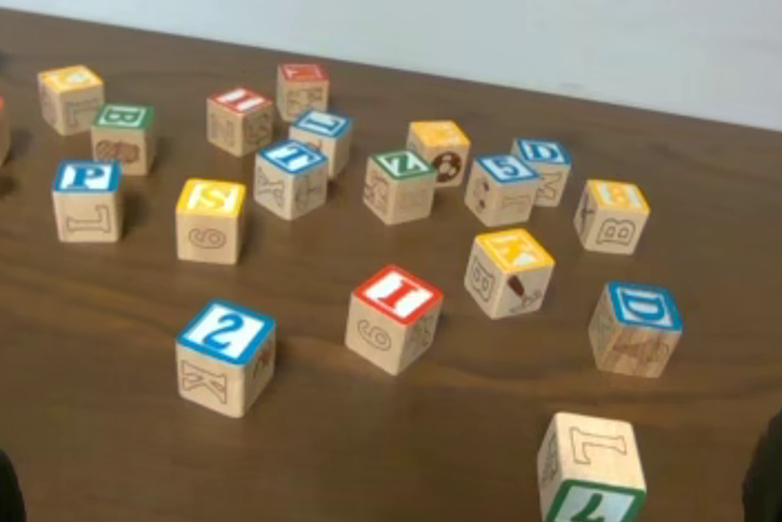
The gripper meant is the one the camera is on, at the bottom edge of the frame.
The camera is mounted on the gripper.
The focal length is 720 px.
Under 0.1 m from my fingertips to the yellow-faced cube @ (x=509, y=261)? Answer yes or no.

no

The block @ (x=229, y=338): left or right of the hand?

left

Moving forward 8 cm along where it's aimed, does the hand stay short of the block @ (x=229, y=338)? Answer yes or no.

yes

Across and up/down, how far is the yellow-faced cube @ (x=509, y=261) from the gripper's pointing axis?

right by 0.062 m, down by 0.077 m

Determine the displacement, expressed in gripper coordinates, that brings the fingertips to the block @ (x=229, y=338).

left by 0.058 m, down by 0.076 m, forward by 0.167 m

